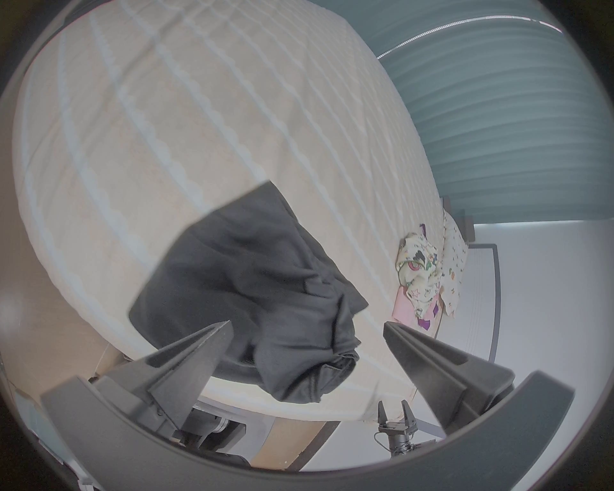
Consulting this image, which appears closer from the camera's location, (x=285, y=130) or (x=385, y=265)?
(x=285, y=130)

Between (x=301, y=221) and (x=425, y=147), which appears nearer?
(x=301, y=221)

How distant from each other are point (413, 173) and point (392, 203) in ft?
1.063

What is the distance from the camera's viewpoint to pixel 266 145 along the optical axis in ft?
0.643

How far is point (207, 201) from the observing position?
6.07 inches

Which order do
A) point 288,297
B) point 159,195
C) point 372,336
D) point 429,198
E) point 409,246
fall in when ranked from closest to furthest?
point 159,195, point 288,297, point 372,336, point 409,246, point 429,198

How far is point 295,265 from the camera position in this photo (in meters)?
0.195

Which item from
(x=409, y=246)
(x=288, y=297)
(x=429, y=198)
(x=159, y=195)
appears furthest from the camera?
(x=429, y=198)

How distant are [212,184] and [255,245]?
0.266 ft

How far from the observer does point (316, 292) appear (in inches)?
8.42

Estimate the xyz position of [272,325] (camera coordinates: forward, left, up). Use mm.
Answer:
(170, 36, -87)

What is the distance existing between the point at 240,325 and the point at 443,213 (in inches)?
58.97

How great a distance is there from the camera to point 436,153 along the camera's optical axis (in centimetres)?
105.9

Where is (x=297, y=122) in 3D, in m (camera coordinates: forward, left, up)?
(0.226, 0.013, 0.195)

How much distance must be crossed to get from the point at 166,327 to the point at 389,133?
707mm

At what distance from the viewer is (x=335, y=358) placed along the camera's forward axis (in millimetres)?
225

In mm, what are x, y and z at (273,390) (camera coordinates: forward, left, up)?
(162, 39, -179)

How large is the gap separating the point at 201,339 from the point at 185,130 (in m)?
0.202

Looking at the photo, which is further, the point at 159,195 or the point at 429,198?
the point at 429,198

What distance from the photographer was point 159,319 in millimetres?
111

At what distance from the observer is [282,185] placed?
0.211 metres

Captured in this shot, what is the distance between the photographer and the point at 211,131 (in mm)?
152

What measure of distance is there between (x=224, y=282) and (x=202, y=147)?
14.7 cm
